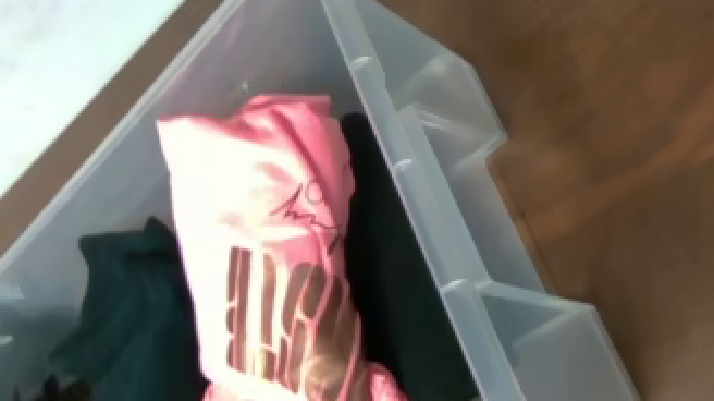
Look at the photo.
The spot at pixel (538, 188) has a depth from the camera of 373 millimeters.
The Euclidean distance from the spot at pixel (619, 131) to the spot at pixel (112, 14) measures 470 millimeters.
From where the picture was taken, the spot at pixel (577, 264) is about 352 millimeters away.
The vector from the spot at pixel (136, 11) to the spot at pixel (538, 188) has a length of 425 millimeters.
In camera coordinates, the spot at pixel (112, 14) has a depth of 639 millimeters.
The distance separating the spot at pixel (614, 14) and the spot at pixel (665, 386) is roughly 188 millimeters.
